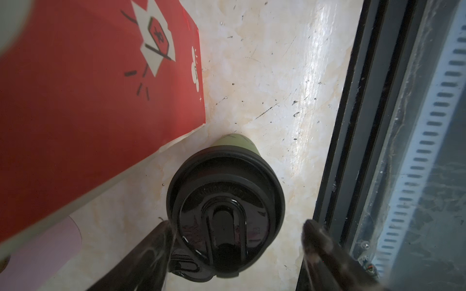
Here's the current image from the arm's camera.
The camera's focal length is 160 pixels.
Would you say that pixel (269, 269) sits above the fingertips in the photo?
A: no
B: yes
A

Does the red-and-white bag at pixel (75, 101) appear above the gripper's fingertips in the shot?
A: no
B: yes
B

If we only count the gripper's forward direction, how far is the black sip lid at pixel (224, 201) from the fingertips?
1.3 cm

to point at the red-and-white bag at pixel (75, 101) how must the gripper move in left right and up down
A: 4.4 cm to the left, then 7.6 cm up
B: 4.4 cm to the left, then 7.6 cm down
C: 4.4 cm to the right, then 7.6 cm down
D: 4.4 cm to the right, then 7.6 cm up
A

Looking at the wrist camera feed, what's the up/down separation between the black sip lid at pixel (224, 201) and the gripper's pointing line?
1.0 cm up

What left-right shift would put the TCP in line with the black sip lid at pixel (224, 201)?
0.6 cm to the left

